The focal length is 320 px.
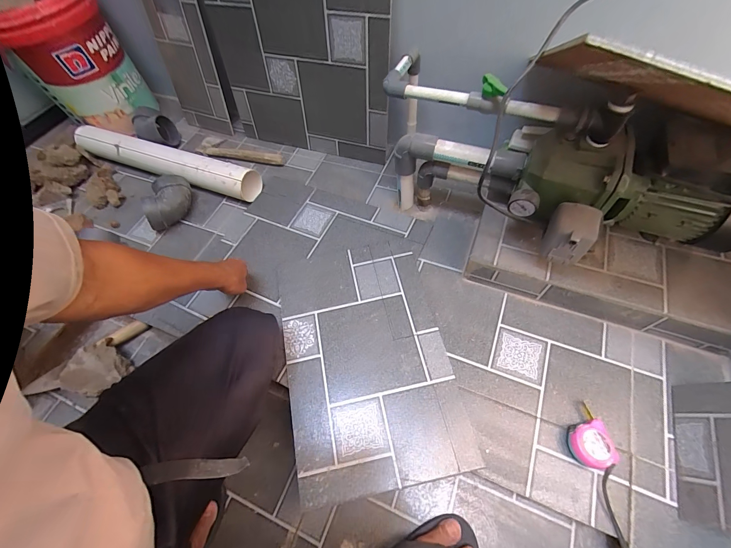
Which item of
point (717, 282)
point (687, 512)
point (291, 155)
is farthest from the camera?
point (291, 155)

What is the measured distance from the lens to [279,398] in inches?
28.16

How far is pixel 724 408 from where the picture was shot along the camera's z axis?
0.503m

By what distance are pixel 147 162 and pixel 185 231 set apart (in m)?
0.285

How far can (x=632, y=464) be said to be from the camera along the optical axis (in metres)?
0.533

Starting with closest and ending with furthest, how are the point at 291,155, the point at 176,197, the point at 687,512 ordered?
the point at 687,512 → the point at 176,197 → the point at 291,155

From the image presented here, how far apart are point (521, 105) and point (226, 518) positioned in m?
0.937

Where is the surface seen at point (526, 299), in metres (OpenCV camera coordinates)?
(0.352, 0.056, 0.694)

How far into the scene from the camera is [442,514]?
575 millimetres

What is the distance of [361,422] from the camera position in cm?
58.3

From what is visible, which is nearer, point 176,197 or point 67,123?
point 176,197

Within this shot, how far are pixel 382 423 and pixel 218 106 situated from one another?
3.462 feet

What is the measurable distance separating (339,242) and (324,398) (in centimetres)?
37.1

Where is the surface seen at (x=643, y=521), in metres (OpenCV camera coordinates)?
(0.435, 0.388, 0.496)

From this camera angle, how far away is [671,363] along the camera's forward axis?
1.999 feet

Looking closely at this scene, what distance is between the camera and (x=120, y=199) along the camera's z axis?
952 millimetres

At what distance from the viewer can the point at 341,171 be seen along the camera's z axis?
0.937m

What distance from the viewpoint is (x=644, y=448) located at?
54.4 cm

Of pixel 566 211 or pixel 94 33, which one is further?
pixel 94 33

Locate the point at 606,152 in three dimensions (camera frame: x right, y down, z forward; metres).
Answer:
(0.413, -0.208, 0.543)

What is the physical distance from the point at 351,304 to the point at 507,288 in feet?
1.129

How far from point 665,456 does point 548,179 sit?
514 mm
